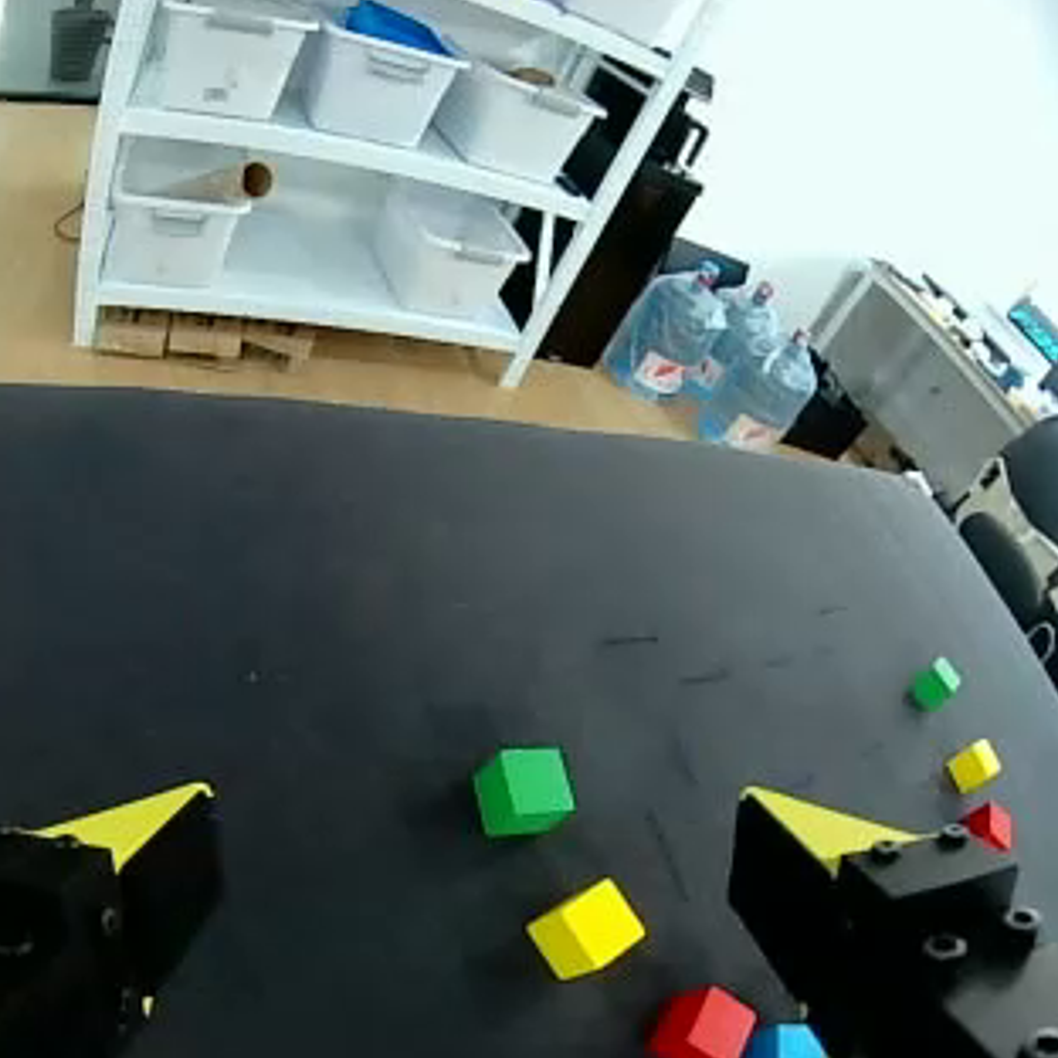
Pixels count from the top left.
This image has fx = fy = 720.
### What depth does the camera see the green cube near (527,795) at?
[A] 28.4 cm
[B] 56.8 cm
A

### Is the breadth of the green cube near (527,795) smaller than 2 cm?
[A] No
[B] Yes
A

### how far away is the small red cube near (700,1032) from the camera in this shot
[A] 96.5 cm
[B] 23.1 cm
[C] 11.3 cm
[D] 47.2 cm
B

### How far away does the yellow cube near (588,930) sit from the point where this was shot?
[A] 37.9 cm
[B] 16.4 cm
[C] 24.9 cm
C

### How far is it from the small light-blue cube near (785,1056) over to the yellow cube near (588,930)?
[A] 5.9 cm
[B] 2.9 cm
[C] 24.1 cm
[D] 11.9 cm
D

